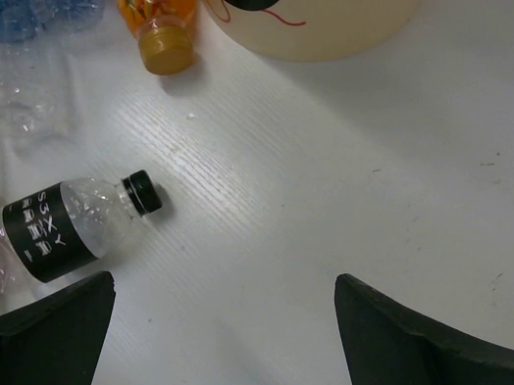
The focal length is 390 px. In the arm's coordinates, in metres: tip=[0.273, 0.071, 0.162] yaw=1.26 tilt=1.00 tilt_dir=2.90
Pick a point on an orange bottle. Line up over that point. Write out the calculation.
Orange bottle: pixel (157, 22)
Spot straight below the gripper: (250, 280)
Offset right in the image: about -0.065 m
Offset up in the image: about 0.189 m
Image right, in the arm's axes = (cos(yaw), sin(yaw)) = (cos(1.26), sin(1.26)) = (0.306, 0.952)
Image up, in the arm's axes = (-sin(yaw), cos(yaw)) = (-0.952, 0.306)
Move = offset right * image right + offset up * image up = -0.065 * (0.306, 0.952) + 0.189 * (-0.952, 0.306) = (-0.200, -0.004) m
Goal = tip + move = (0.273, 0.071) + (-0.200, -0.004) = (0.073, 0.067) m
Length of the move = sqrt((-0.200)^2 + (-0.004)^2) = 0.200 m
Lined up before the move (within 0.02 m)? 0.200 >= 0.02, so no
